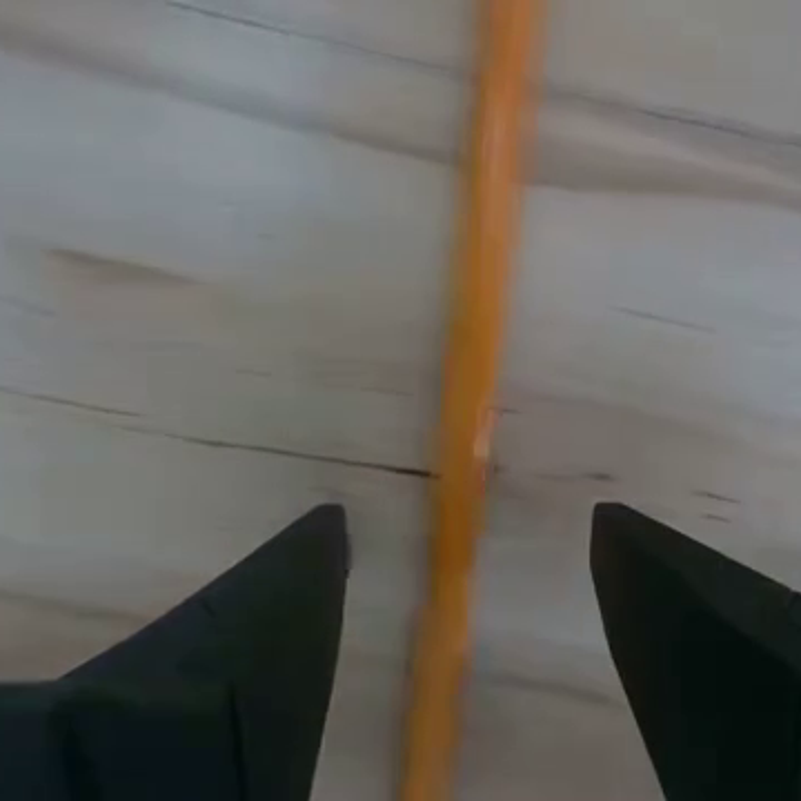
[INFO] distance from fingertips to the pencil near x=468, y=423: 1.6 centimeters.
